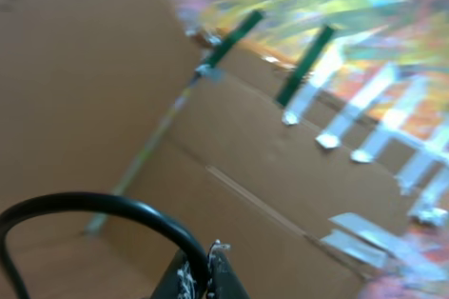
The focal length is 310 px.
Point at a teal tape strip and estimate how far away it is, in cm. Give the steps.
Location: (326, 32)
Endpoints: (279, 103), (330, 27)
Size in pixels = √((330 − 279)² + (103 − 27)²) = 92 px
Actual size ≈ 30.5 cm
Depth = focal length × actual size / size in pixels = 310 × 30.5 / 92 = 102.8 cm
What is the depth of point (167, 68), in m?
0.935
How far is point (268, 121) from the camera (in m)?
1.036
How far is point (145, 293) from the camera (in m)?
0.984
